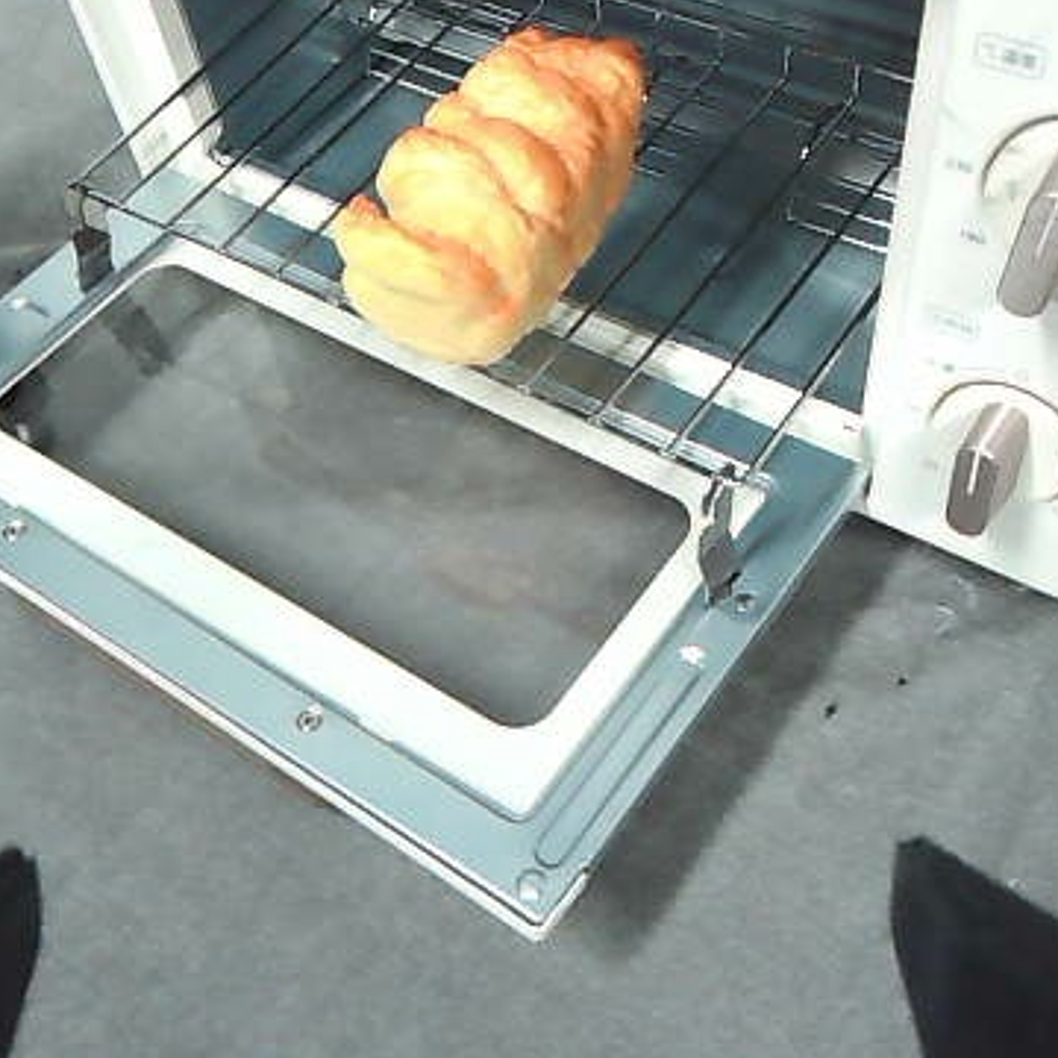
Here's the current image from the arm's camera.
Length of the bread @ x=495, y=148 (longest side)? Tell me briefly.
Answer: Looks like 10.6 cm.
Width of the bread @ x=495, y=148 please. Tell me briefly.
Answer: I'd put it at 5.8 cm.
